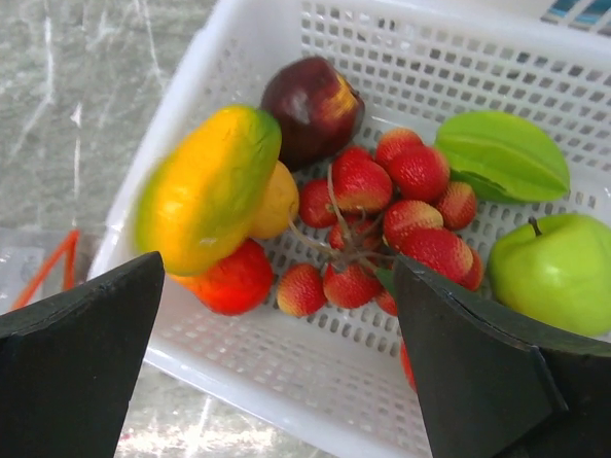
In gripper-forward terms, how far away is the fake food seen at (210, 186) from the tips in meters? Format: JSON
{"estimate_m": 0.06}

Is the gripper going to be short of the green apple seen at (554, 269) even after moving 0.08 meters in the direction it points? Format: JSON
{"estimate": false}

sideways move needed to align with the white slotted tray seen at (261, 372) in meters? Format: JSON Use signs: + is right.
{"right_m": -0.01}

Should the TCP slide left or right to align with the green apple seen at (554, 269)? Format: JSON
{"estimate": "right"}

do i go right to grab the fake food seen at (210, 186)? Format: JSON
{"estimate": false}

